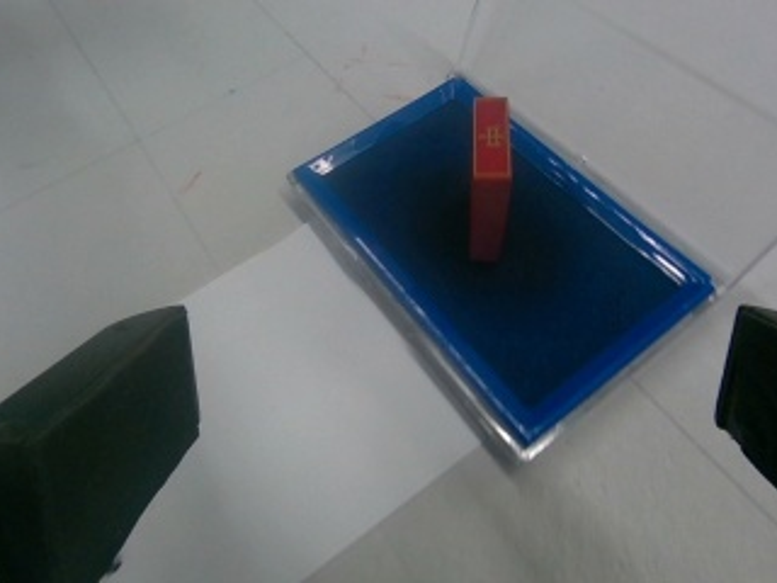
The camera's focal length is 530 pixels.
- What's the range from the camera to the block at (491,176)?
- 14.2 cm
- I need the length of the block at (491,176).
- 5.1 cm
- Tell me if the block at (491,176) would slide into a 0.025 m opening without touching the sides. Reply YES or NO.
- YES
